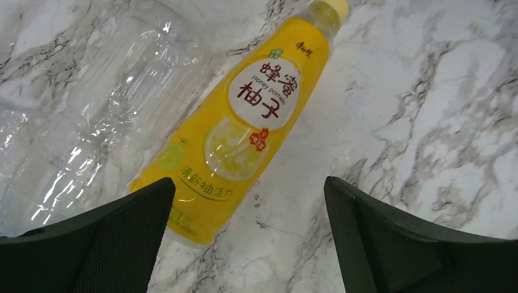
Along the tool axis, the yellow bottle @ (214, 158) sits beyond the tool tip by 17 mm.
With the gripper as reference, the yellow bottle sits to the left.
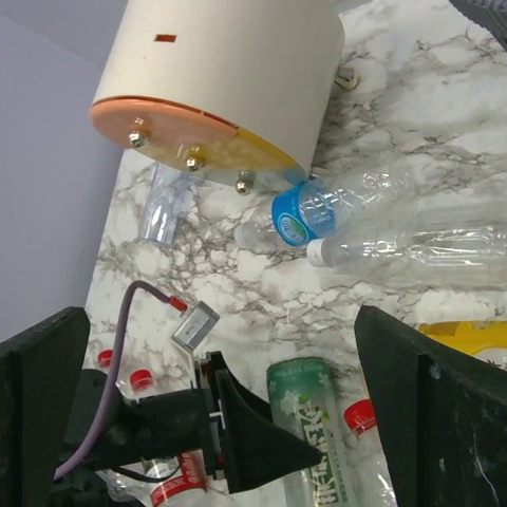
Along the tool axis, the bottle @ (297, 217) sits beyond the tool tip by 260 mm.
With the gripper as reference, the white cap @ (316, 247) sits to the right.
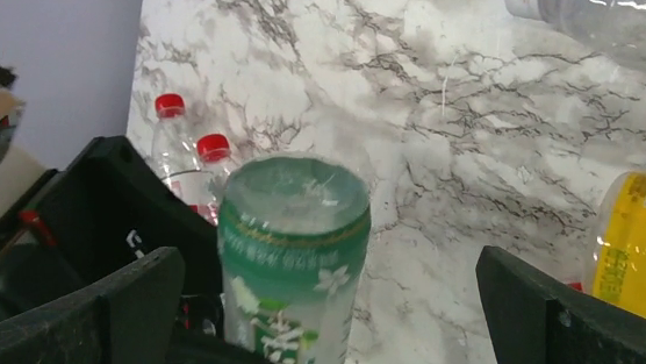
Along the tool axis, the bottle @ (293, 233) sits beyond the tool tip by 28 mm.
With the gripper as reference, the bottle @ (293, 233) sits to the left.
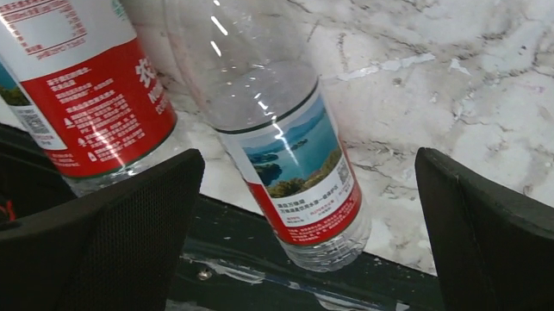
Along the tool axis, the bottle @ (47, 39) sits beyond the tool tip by 34 mm.
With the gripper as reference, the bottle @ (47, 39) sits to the left.
